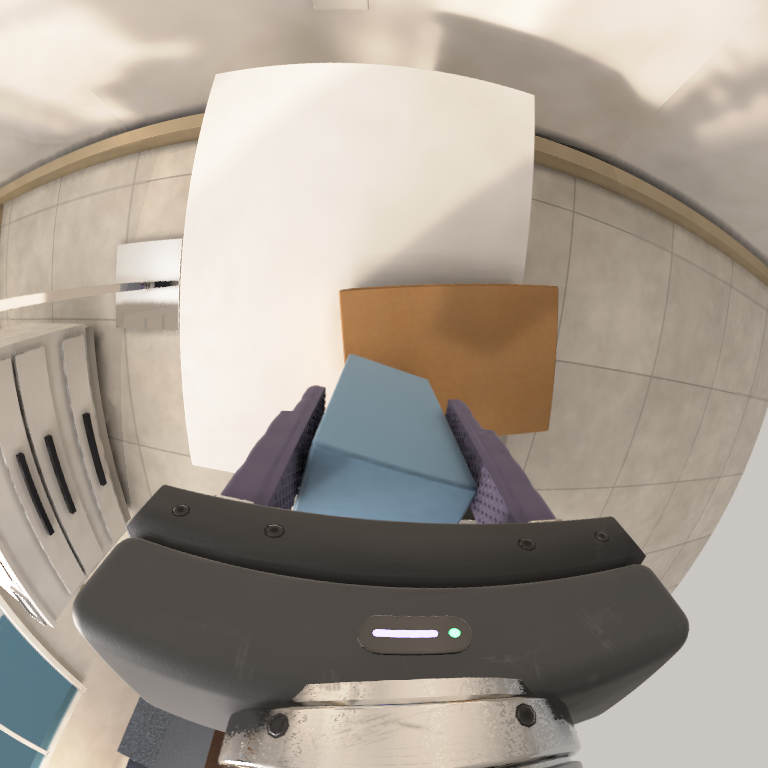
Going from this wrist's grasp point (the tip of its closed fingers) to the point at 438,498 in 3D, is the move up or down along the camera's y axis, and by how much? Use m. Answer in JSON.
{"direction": "down", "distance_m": 0.030}

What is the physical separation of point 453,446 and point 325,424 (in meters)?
0.066

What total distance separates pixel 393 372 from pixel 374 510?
145 mm

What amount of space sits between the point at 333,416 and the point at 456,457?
0.060m

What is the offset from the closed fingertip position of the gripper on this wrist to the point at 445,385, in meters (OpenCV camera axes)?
(0.060, -0.015, 0.120)

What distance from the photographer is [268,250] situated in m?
0.397

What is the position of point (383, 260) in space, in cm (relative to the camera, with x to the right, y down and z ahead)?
(-0.1, -15.6, 40.4)

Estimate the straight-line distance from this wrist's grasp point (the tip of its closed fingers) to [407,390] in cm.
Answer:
2.8

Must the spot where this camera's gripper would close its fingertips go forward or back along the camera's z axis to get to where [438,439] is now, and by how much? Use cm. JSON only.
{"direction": "back", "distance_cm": 4.3}

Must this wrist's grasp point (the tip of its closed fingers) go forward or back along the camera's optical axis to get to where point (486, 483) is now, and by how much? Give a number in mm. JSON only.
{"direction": "back", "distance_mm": 84}

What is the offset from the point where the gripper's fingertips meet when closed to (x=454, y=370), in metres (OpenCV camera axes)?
(0.068, -0.030, 0.116)

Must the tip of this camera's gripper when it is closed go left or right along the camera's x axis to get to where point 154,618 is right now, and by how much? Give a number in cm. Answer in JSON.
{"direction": "left", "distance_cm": 3.9}

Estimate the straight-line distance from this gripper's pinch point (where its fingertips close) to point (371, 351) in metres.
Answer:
0.120

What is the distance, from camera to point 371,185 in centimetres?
37.5

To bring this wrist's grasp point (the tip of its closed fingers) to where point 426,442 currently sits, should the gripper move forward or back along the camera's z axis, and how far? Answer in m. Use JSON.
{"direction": "back", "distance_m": 0.051}

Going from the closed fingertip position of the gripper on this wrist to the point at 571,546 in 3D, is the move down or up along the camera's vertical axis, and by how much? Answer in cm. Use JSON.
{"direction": "down", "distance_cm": 2.3}

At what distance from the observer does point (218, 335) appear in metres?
0.429

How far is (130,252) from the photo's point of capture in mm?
1020

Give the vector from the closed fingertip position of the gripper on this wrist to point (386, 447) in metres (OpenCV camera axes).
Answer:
(0.000, 0.010, -0.070)

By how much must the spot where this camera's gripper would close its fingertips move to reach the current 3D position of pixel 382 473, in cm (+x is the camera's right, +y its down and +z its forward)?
(-0.2, 1.8, -8.2)
